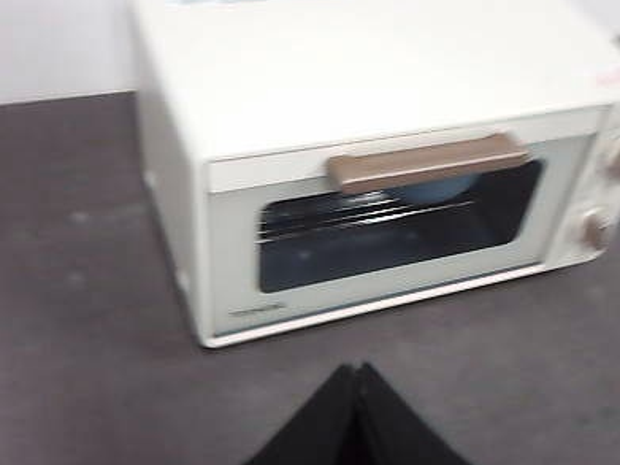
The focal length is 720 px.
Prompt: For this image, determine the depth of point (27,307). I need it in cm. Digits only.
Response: 57.3

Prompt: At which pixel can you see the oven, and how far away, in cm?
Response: (390,146), 44.7 cm

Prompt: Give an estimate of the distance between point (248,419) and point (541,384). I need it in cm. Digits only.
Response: 23.2

